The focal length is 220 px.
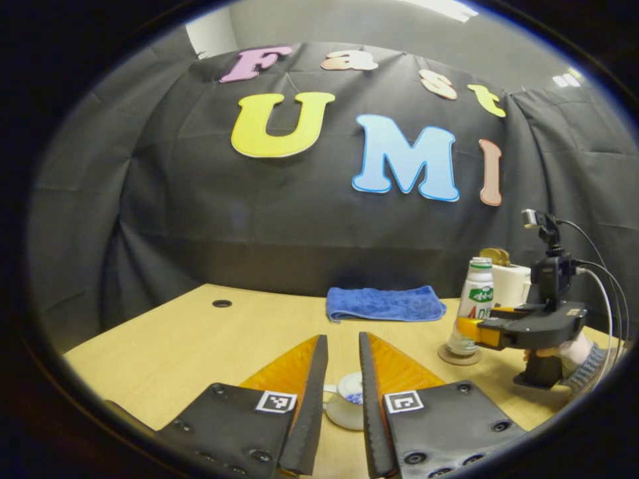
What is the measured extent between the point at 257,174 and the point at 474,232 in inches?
30.80

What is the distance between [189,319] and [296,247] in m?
0.389

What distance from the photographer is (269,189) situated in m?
0.624

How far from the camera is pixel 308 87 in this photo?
625mm

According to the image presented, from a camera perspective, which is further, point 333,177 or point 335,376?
point 333,177

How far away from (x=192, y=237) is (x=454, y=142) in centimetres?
101.9

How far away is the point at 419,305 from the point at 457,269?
0.859 feet

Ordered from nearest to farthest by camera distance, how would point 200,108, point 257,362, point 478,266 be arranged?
point 478,266
point 257,362
point 200,108

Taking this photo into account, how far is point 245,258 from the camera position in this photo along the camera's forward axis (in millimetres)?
655

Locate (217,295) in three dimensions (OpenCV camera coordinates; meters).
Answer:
(-0.332, 0.200, 0.605)

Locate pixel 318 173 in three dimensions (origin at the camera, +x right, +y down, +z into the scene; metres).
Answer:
(-0.006, -0.229, 0.622)

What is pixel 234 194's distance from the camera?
621 mm

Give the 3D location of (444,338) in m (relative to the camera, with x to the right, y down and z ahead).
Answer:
(0.270, 0.250, 0.355)

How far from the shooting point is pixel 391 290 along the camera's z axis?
0.654 metres

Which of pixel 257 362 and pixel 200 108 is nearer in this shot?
pixel 257 362

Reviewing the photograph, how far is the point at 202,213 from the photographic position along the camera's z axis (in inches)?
24.48

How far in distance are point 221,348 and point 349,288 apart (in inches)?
17.85

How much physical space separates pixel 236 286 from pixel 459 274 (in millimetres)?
802

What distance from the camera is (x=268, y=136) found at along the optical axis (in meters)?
0.610

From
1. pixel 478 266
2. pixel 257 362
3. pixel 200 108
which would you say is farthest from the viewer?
pixel 200 108

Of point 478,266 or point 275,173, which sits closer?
point 478,266

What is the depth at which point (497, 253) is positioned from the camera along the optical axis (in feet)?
1.497

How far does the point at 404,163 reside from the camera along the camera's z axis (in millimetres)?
599
